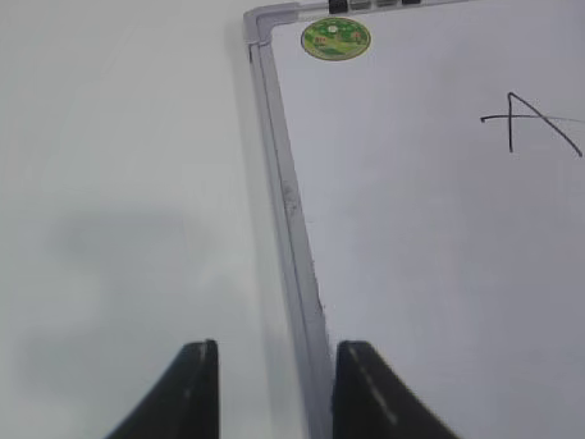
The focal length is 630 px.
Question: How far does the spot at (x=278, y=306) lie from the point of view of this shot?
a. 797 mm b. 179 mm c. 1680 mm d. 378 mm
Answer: d

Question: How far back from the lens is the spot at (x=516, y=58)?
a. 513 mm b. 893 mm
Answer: a

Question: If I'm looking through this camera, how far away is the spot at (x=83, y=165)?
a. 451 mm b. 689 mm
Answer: a

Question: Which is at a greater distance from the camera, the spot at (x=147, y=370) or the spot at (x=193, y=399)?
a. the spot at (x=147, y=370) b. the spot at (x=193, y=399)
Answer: a

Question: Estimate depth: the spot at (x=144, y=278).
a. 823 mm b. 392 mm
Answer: b

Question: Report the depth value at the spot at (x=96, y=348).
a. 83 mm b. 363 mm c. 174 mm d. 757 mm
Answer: b

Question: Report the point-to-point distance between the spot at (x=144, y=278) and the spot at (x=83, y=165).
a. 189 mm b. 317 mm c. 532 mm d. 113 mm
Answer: d

